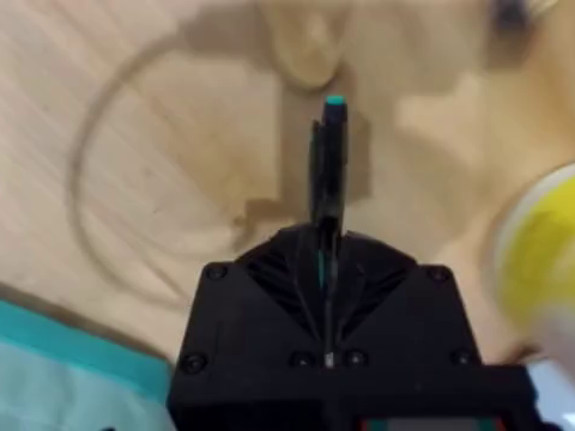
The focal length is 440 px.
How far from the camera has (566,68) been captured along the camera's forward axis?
21.2 cm

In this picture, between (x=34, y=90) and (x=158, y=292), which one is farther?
(x=158, y=292)

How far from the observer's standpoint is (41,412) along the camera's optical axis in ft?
0.65

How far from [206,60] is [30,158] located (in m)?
0.09

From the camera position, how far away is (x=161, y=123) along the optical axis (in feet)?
0.69

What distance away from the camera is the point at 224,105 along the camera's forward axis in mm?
209

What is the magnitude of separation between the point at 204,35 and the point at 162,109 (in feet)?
0.13

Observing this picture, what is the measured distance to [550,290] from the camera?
191 millimetres

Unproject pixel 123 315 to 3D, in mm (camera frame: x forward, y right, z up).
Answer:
(244, -87, -54)

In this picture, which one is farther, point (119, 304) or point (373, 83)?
point (119, 304)

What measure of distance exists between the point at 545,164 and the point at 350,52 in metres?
0.13

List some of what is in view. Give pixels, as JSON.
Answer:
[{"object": "black pen", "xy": [328, 156]}]

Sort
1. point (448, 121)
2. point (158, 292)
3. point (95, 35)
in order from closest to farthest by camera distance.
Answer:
point (95, 35) → point (448, 121) → point (158, 292)

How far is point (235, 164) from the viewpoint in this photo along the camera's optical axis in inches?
8.64

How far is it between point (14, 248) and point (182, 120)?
0.347 ft

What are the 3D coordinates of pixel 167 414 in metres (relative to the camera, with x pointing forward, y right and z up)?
(0.228, -0.060, -0.101)

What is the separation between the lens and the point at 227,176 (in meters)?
0.22

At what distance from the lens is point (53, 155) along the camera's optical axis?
21.3 cm
